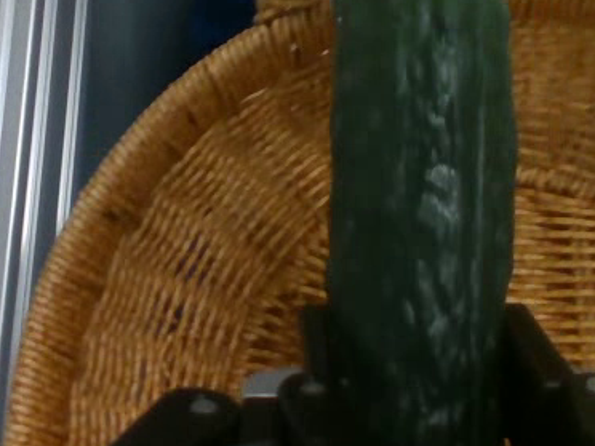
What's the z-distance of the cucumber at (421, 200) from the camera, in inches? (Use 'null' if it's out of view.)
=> 5.9 in
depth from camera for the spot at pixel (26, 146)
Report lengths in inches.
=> 15.6 in
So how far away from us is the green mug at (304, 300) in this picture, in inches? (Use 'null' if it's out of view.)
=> null
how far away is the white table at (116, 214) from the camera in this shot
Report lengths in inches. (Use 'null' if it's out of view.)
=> null
